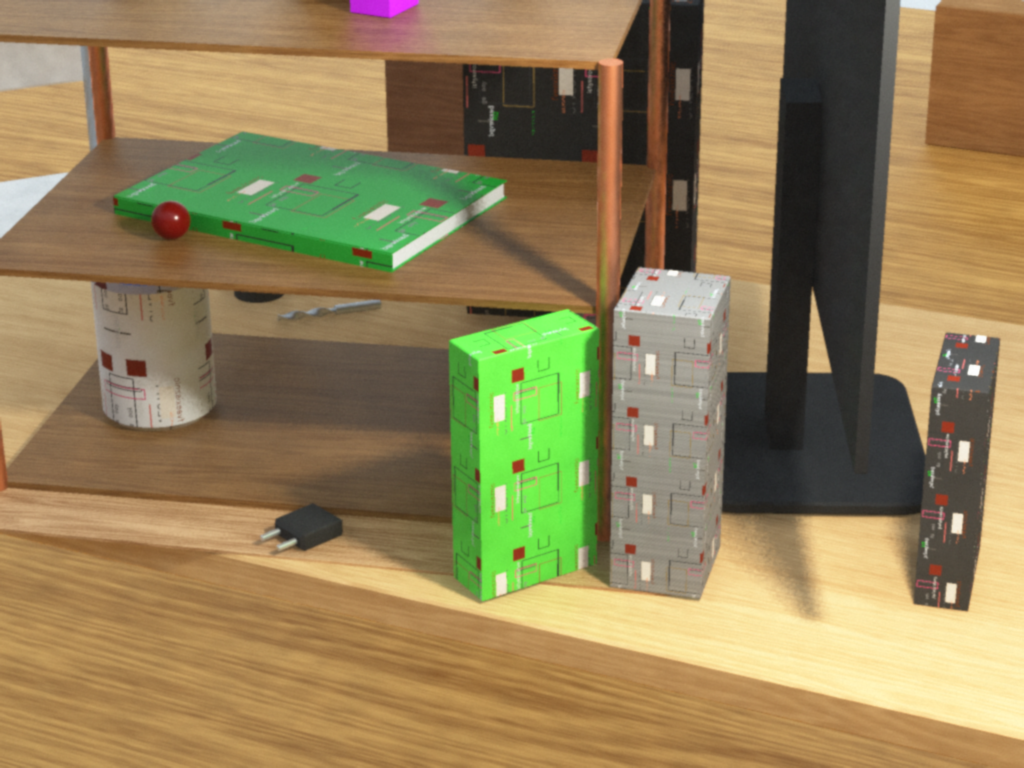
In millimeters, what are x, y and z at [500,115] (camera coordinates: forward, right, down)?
(1818, -9, -222)

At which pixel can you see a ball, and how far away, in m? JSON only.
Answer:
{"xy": [170, 220], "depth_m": 1.567}

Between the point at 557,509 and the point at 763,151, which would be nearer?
the point at 557,509

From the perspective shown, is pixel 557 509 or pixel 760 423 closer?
pixel 557 509

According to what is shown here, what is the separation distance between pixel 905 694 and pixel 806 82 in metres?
0.453

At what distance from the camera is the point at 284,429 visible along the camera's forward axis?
1686mm

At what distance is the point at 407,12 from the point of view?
150.1 centimetres

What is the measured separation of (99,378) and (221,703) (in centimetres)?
129.8

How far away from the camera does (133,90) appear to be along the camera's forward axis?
5419 millimetres

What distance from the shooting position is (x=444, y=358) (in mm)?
1801

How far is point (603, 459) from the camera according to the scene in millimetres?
1510

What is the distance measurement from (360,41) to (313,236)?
0.167 metres

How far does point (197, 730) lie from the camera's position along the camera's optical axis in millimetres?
2933

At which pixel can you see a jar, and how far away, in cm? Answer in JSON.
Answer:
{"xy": [154, 354], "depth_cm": 165.1}

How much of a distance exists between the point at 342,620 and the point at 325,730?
0.277m

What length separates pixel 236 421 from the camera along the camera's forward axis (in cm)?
169.9

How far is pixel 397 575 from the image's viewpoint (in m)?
1.502

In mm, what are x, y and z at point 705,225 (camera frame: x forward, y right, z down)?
(4575, 402, -329)

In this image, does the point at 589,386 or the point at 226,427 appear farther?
the point at 226,427
